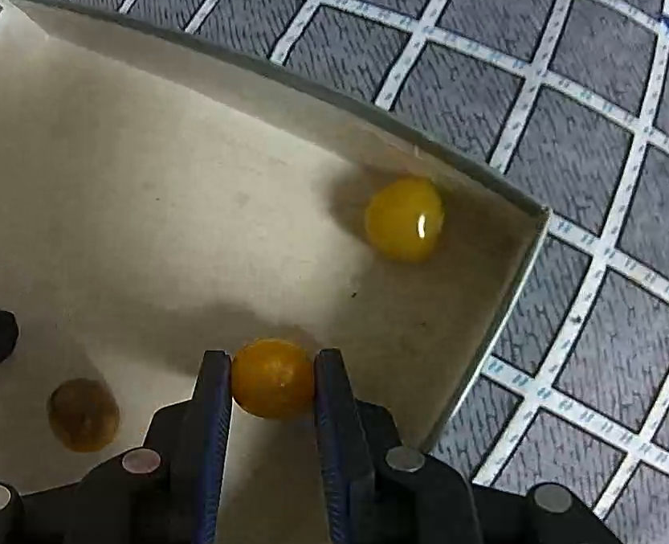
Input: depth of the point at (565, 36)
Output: 14 cm
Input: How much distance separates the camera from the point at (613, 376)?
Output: 12 cm
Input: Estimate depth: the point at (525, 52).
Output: 14 cm
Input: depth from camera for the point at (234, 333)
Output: 14 cm
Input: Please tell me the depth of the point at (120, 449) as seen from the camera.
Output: 14 cm
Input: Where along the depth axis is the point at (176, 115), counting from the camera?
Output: 16 cm
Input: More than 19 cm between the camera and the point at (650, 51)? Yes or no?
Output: No
